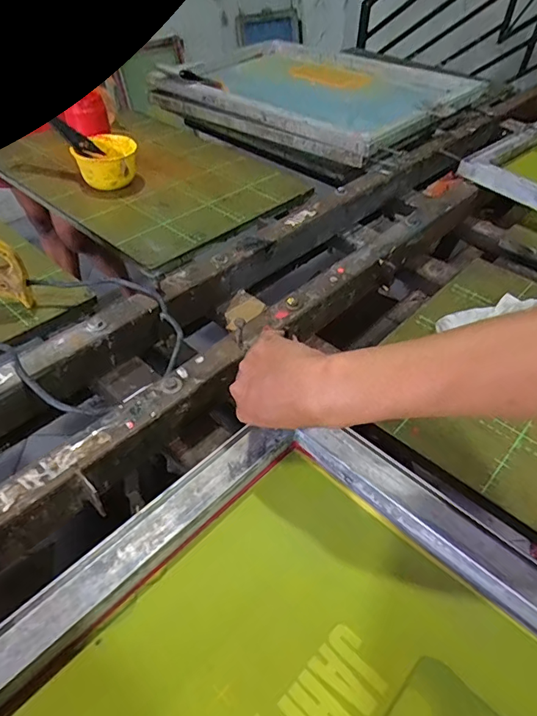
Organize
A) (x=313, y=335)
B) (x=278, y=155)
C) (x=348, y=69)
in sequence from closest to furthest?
(x=313, y=335), (x=278, y=155), (x=348, y=69)

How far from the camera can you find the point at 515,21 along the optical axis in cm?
187.6

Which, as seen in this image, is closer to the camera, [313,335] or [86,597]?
[86,597]

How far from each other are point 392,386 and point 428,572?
192mm

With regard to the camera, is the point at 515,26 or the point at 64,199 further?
the point at 515,26

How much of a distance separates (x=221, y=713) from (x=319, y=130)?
2.960ft

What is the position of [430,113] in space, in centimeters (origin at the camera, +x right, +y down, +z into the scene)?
(31.8, -48.0, 94.5)

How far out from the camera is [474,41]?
2126 millimetres

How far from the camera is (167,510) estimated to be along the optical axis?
1.381ft

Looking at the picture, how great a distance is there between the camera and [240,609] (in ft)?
1.269

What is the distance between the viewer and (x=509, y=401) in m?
0.316

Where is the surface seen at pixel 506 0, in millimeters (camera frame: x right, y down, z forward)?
(905, -1361, 1834)

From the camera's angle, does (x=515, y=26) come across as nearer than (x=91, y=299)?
No

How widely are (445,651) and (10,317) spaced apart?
1.994 feet

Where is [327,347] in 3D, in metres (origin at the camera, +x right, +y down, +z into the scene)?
(0.079, -0.013, 0.638)

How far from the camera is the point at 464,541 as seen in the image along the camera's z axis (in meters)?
0.411

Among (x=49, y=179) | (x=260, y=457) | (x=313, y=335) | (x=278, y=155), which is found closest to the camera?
(x=260, y=457)

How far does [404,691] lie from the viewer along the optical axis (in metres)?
0.353

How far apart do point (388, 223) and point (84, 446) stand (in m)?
0.799

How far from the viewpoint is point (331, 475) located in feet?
1.574

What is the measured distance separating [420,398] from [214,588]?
22.7 centimetres

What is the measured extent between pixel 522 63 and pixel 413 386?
229.2 cm

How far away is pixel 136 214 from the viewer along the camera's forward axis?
32.43 inches
